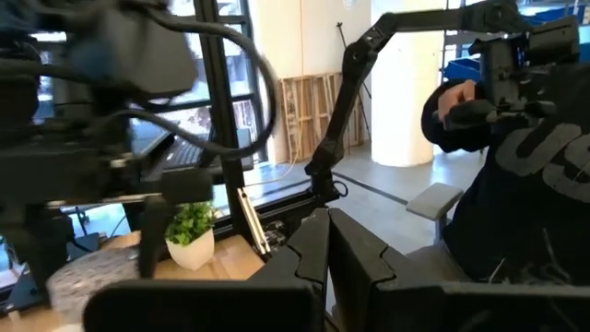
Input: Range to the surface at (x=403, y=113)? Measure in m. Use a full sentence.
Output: The distance between the lens and the surface at (x=403, y=113) is 3.203 m.
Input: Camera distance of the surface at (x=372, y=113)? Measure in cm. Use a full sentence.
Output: The surface at (x=372, y=113) appears at a camera distance of 349.7 cm.
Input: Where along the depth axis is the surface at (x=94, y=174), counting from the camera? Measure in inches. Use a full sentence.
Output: In this image, the depth of the surface at (x=94, y=174) is roughly 8.3 in.
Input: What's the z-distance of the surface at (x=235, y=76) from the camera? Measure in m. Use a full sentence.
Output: In camera coordinates, the surface at (x=235, y=76) has a depth of 3.510 m.
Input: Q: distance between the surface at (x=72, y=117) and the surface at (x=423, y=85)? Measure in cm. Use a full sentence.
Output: Measured point to point, the surface at (x=72, y=117) and the surface at (x=423, y=85) are 334.8 cm apart.
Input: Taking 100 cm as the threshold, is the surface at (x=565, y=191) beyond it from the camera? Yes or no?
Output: no
